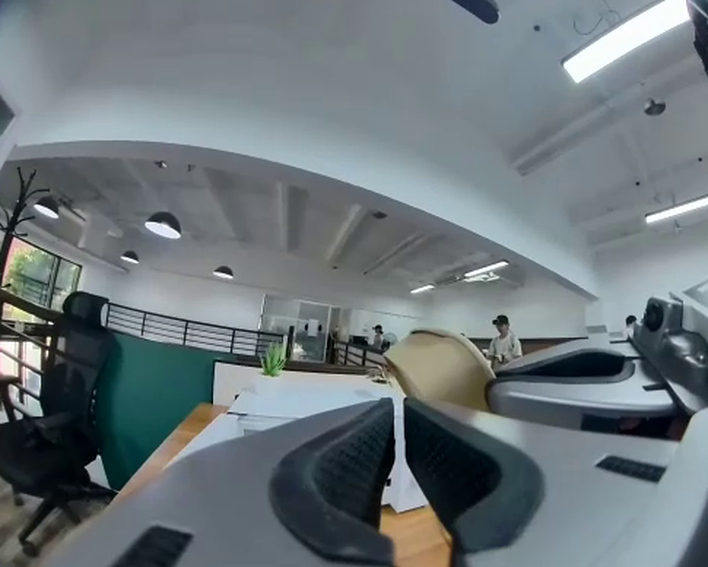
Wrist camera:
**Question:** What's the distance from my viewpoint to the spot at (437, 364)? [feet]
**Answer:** 0.4

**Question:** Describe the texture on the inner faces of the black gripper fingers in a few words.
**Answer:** Ridged, grid-like texture

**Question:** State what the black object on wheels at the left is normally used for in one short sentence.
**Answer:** It is used for sitting on at a desk.

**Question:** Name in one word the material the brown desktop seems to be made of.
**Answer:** Wood

